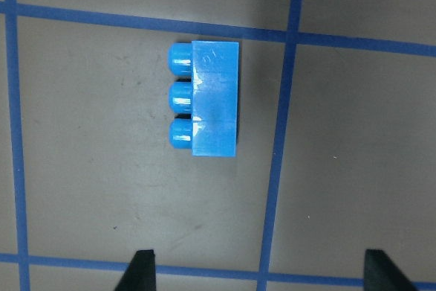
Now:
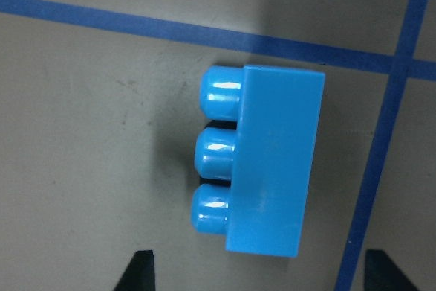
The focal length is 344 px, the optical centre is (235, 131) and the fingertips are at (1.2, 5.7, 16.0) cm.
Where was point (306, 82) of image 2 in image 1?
[228, 48]
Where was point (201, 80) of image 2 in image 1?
[168, 52]
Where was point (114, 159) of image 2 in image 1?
[117, 109]
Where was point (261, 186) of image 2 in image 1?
[208, 114]
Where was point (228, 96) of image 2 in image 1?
[184, 60]
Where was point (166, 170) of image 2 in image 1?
[151, 114]
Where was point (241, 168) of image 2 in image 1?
[196, 104]
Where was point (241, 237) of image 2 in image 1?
[200, 146]
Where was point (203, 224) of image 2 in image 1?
[177, 141]
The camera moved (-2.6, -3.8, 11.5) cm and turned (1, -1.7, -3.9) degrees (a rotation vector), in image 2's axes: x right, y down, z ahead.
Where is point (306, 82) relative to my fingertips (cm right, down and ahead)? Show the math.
Same point in image 1: (228, 48)
Lens distortion: small
With the camera's turn undone = (228, 48) rotated by (-1, 1.7, 3.9) degrees = (244, 54)
Parallax in x = 244 − 306 = -62 px
Pixels from centre = 244 − 235 = 9 px
Depth = (focal length × move right − pixels from centre × move ahead) / parallax = (344 × (-2.6) − 9 × 11.5) / (-62) = (-894.4 − 103.5) / (-62) = -997.9 / (-62) = 16.1 cm
Right of the camera = (x − centre x) × depth / focal length = (306 − 235) × 16.1 / 344 = 3.3 cm
Down from the camera = (y − centre y) × depth / focal length = (82 − 131) × 16.1 / 344 = -2.3 cm
From the fingertips = (right, down, depth) − fingertips = (3.3, -2.3, 16.1) − (1.2, 5.7, 16.0) = (2.1, -8.0, 0.1) cm
If I closed now, would that point be between the fingertips? no
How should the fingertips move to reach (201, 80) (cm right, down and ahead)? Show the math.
Same point in image 1: (168, 52)
Lens distortion: small
With the camera's turn undone = (168, 52) rotated by (-1, 1.7, 3.9) degrees = (184, 55)
Parallax in y = 55 − 80 = -25 px
Pixels from centre = 55 − 131 = -76 px
Depth = (focal length × move down − pixels from centre × move ahead) / parallax = (344 × (-3.8) − (-76) × 11.5) / (-25) = (-1307.2 − (-874)) / (-25) = -433.2 / (-25) = 17.3 cm
Right of the camera = (x − centre x) × depth / focal length = (201 − 235) × 17.3 / 344 = -1.7 cm
Down from the camera = (y − centre y) × depth / focal length = (80 − 131) × 17.3 / 344 = -2.6 cm
From the fingertips = (right, down, depth) − fingertips = (-1.7, -2.6, 17.3) − (1.2, 5.7, 16.0) = (-2.9, -8.3, 1.3) cm
If I closed now, would that point be between the fingertips? no
